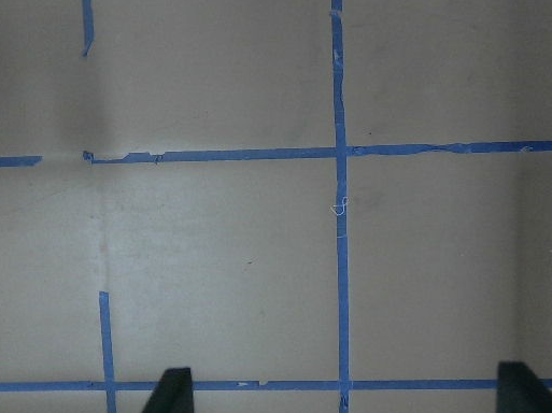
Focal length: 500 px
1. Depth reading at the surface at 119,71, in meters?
0.500 m.
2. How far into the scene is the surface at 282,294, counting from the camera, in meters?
0.512 m.
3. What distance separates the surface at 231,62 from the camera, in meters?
0.488 m.
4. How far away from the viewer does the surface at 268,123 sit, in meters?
0.492 m.
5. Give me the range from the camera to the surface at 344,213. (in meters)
0.496 m.
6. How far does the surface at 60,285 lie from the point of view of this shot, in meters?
0.534 m.
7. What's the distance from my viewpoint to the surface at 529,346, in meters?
0.494 m.
